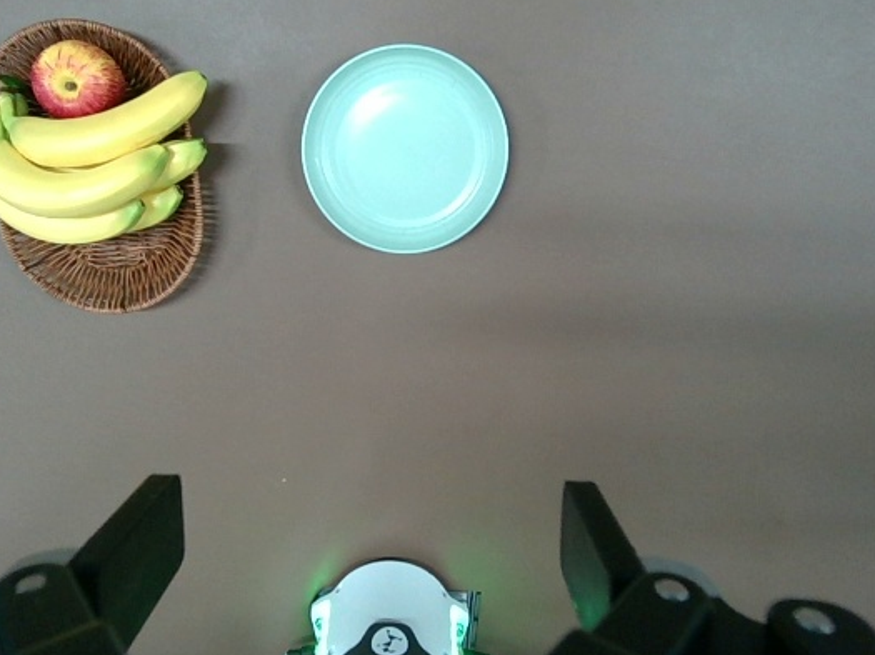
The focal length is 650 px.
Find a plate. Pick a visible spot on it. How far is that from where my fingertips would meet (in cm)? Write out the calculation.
Where the fingertips would meet: at (373, 518), depth ~ 16.4 cm
Plate: at (405, 132), depth ~ 63.3 cm
Forward = object depth - fingertip depth = 63.3 - 16.4 = 46.9 cm
Right of the fingertips ~ 0.3 cm
Down from the fingertips ~ -20.1 cm
Straight-line distance = sqrt(forward**2 + right**2 + down**2) = sqrt(46.9**2 + 0.3**2 + (-20.1)**2) = 51.0 cm
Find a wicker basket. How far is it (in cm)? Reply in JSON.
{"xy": [125, 274], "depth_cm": 66.2}
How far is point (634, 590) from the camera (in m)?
0.107
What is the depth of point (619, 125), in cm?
63.8
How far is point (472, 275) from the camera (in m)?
0.674
